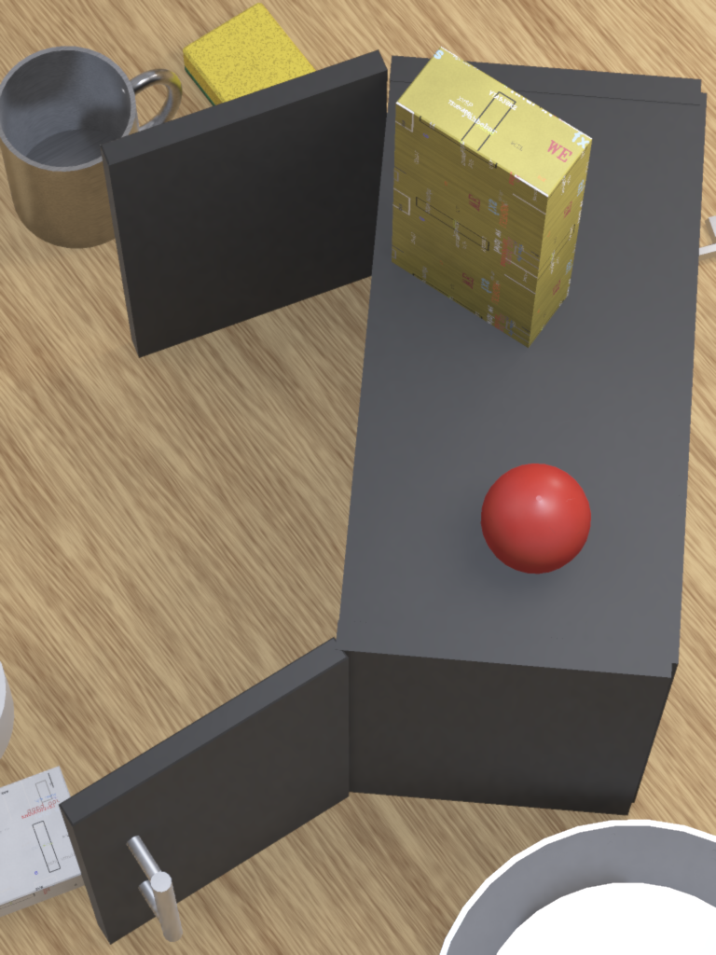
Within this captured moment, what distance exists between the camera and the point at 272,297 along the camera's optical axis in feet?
6.232

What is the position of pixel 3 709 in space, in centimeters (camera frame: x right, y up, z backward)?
(-20.8, -13.6, -177.1)

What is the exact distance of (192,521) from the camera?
1.867m

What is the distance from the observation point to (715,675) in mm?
1830

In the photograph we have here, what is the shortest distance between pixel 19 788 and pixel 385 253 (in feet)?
1.295

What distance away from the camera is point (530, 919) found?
1769mm

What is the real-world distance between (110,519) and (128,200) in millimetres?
241

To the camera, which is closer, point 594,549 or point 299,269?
point 594,549

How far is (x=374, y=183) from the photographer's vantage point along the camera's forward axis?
1809 mm

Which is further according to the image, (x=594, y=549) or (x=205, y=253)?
(x=205, y=253)

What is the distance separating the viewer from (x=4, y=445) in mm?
1885

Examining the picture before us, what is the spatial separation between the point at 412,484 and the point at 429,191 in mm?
159

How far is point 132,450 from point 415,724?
0.317 metres

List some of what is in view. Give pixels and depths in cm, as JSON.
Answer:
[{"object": "box", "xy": [486, 196], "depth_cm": 150.1}, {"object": "mug", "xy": [69, 131], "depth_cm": 196.4}]

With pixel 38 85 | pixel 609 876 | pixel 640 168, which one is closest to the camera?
pixel 640 168

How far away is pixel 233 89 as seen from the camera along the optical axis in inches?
76.76

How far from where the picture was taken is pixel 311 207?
180.6 cm

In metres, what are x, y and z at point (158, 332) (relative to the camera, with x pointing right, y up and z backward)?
(-0.124, 0.090, -1.882)
